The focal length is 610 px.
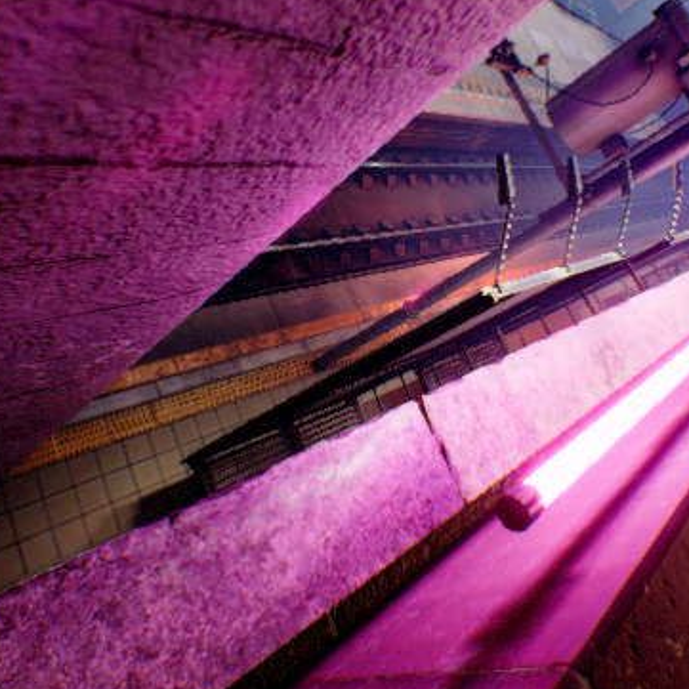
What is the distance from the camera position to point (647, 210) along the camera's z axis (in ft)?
95.6

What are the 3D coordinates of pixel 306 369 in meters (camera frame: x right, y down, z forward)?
(-0.61, 0.33, 10.36)

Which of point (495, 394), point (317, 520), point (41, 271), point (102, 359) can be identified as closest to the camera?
point (41, 271)

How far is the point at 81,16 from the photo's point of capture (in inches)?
30.1

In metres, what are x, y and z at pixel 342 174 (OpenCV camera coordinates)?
(0.00, -0.50, 1.71)

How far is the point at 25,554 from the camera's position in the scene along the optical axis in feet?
23.2

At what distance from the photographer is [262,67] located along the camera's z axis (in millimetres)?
1024

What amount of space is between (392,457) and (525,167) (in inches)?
847

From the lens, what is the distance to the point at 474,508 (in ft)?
8.43

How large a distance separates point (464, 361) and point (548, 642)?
31.8 feet

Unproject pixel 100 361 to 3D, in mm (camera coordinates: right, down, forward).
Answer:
(-946, 46, 2459)

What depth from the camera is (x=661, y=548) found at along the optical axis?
58.5 inches

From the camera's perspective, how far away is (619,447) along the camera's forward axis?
8.46 ft

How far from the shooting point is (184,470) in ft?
27.8

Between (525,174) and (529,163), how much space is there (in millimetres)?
953

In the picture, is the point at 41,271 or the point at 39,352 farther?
the point at 39,352

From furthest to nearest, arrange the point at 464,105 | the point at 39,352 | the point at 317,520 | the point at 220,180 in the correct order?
the point at 464,105, the point at 39,352, the point at 317,520, the point at 220,180

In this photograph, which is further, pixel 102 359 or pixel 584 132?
pixel 584 132

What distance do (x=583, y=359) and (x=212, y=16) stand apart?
2.84 m

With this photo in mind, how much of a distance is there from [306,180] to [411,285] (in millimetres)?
11585

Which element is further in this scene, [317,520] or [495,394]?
[495,394]

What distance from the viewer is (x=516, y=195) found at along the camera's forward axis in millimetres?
20806

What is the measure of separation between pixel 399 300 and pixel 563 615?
11.4 m
